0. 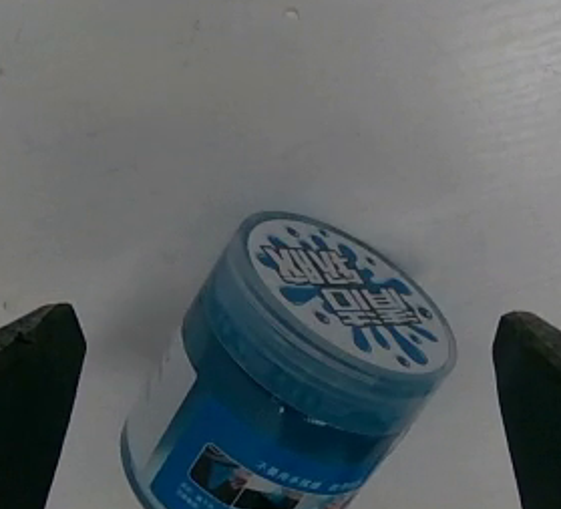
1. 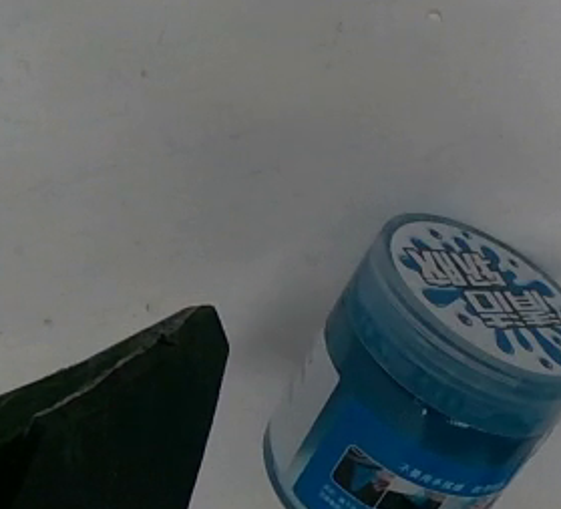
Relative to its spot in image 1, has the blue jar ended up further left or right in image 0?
Left.
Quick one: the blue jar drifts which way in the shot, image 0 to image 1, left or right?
Right.
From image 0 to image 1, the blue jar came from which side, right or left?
Left.
